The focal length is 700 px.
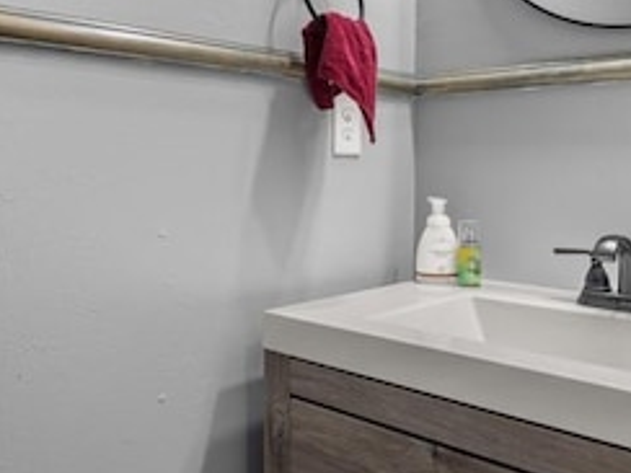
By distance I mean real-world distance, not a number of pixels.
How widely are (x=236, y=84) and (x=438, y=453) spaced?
58 centimetres

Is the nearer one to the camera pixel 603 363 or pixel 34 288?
pixel 34 288

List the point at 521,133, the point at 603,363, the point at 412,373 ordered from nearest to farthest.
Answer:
the point at 412,373 → the point at 603,363 → the point at 521,133

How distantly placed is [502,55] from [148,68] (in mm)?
666

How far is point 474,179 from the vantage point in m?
1.32

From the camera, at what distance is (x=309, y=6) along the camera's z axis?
3.69 ft

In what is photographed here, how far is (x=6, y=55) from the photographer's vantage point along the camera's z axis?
78 centimetres

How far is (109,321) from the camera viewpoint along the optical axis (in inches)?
35.5

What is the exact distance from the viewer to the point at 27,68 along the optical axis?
2.61ft

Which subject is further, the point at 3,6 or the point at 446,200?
the point at 446,200

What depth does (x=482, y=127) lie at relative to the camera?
130 cm

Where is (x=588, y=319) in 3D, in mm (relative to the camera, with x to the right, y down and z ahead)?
(381, 112, 1058)

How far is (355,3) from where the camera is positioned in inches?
48.6

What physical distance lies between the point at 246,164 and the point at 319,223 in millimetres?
196

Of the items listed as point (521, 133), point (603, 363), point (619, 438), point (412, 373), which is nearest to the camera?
point (619, 438)

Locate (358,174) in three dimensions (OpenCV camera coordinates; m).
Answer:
(0.07, -0.12, 1.26)

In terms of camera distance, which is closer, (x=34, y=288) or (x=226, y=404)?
(x=34, y=288)

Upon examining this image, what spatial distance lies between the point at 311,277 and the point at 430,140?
0.39m

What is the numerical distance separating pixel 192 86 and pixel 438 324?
53 cm

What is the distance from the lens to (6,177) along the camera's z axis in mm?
787

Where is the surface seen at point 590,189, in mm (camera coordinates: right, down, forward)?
(439, -81, 1186)

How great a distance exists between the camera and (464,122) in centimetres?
132

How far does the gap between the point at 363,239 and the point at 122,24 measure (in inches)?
23.6
